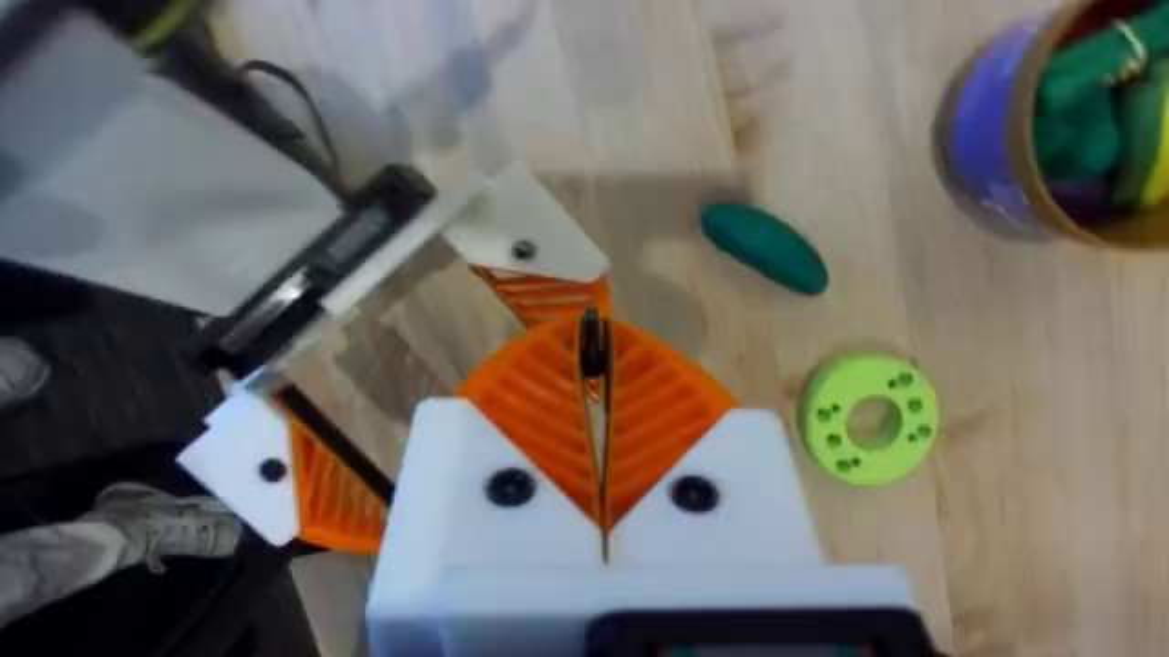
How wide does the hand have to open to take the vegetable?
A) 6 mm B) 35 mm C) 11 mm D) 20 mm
B) 35 mm
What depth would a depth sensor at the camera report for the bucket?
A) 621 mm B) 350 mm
B) 350 mm
